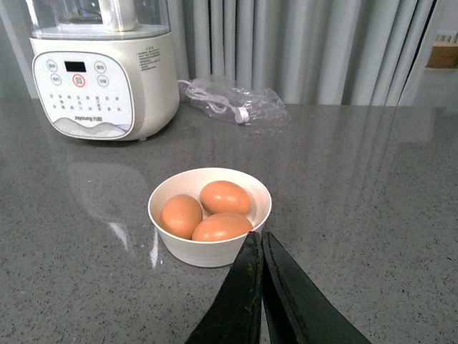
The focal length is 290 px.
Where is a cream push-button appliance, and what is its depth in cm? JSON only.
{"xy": [104, 62], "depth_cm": 39.4}
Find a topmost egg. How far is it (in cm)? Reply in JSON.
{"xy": [222, 196], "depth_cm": 30.0}
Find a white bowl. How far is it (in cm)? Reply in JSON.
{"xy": [218, 254], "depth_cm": 24.2}
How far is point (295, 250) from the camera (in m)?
0.28
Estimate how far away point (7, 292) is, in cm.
24.2
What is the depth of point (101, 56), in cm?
39.1
